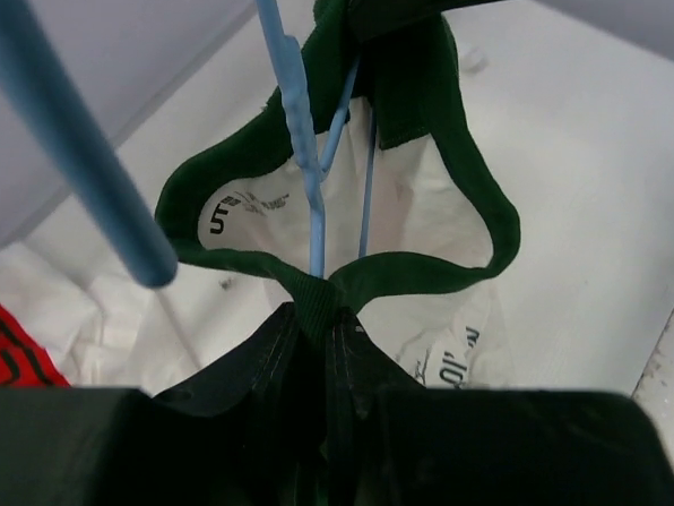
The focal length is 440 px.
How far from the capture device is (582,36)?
65.3 cm

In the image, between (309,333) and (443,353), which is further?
(443,353)

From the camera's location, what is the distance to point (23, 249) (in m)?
0.51

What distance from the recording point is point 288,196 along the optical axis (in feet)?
0.56

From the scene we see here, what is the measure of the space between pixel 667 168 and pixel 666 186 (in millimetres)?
27

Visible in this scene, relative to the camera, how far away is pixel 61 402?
0.108ft

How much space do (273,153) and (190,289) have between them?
41.6 centimetres

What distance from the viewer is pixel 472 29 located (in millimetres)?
667

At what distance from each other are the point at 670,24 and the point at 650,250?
0.35 m

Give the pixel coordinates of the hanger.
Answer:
(313, 211)

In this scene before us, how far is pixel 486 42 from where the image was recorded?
2.153 ft

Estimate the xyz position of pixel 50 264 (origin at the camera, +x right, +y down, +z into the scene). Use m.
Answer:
(-0.341, 0.013, 0.517)

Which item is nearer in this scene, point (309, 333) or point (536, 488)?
point (536, 488)

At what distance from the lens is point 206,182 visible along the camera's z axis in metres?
0.16

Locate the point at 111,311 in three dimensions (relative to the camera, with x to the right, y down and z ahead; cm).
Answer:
(-25.8, 6.7, 49.9)

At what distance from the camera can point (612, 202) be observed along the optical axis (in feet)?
1.81

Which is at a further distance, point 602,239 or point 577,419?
point 602,239

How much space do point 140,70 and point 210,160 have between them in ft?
1.84
